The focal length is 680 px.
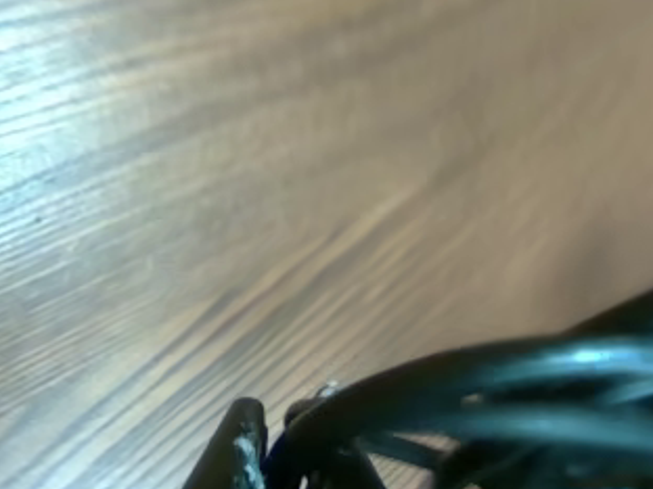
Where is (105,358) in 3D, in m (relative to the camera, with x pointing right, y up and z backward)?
(-0.104, -0.053, -0.318)

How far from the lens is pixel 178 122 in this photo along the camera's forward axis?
0.334 metres

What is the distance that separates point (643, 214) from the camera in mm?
531

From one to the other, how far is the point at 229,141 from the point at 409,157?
118 mm

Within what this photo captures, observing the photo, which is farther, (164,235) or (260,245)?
(260,245)

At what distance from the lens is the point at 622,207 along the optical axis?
1.702ft

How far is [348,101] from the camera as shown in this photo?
0.386 meters

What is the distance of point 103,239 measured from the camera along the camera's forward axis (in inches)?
12.41

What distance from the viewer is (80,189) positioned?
309 millimetres

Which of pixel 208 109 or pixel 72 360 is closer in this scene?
pixel 72 360

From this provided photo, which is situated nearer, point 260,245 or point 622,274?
point 260,245

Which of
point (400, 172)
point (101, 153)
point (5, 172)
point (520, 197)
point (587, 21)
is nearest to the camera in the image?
point (5, 172)

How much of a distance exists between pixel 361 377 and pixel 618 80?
12.11 inches

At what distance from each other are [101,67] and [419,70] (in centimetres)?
19.4

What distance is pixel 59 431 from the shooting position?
1.011 feet

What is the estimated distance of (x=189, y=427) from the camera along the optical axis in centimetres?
34.1

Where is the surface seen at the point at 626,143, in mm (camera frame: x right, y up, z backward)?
(227, 78, -520)

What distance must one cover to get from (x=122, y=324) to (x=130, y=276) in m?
0.023

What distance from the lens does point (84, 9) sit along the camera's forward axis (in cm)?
30.7

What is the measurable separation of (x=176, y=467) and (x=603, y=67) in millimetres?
405

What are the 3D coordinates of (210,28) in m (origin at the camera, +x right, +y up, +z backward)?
(-0.060, 0.112, -0.340)

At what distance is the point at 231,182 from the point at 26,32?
120 mm

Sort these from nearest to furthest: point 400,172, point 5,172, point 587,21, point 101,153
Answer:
point 5,172, point 101,153, point 400,172, point 587,21
